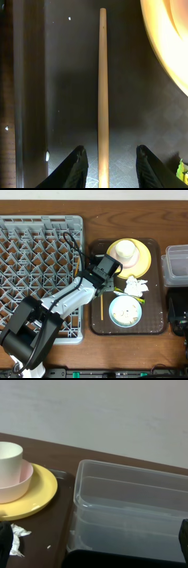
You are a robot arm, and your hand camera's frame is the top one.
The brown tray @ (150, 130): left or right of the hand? Right
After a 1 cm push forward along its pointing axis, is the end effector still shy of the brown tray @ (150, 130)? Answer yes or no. Yes
